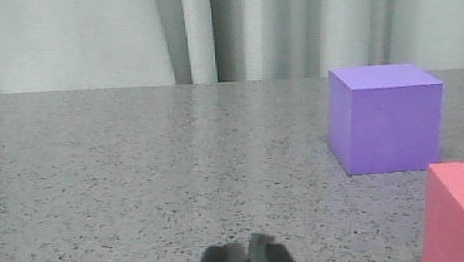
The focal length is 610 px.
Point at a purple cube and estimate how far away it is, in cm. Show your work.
Location: (385, 108)
Edges: (328, 119), (440, 119)
Size in pixels = 440 - 328 = 112 px
True size ~ 8.0 cm
Depth = focal length * true size / size in pixels = 610 * 8.0 / 112 = 43.6 cm
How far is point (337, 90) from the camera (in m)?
0.431
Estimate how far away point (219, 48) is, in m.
0.674
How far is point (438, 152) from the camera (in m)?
0.410
